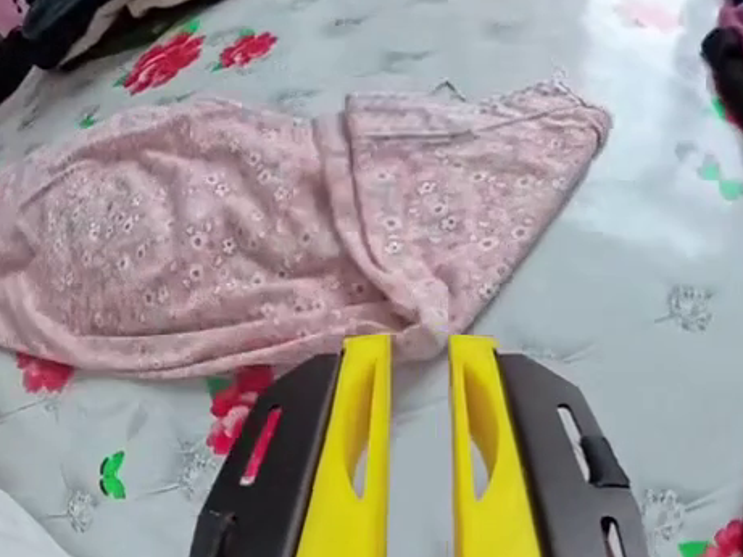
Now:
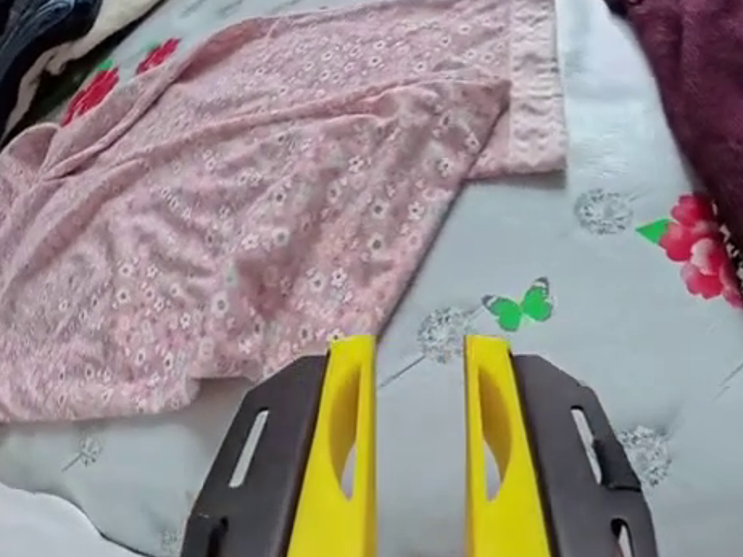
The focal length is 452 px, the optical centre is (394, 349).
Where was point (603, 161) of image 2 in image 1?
[680, 457]
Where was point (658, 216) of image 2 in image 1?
[702, 537]
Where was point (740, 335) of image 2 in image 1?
out of view
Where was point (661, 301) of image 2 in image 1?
out of view
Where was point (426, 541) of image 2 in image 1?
out of view
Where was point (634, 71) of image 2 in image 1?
out of view
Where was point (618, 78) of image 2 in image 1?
[733, 350]
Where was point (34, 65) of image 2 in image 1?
out of view
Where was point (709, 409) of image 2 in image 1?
out of view
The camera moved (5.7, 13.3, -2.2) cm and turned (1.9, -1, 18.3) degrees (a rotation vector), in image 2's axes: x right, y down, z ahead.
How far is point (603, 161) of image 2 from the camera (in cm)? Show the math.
In image 1: (680, 457)
Lens distortion: too large to triangulate
Depth ≈ 25.5 cm
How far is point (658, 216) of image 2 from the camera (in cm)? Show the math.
In image 1: (702, 537)
Lens distortion: too large to triangulate
Depth ≈ 23.4 cm
